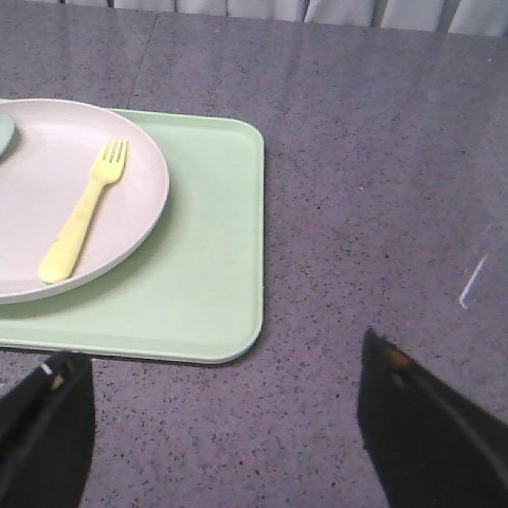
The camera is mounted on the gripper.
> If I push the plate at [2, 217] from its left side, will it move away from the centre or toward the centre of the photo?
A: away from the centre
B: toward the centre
B
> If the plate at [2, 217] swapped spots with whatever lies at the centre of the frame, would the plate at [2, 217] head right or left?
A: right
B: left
A
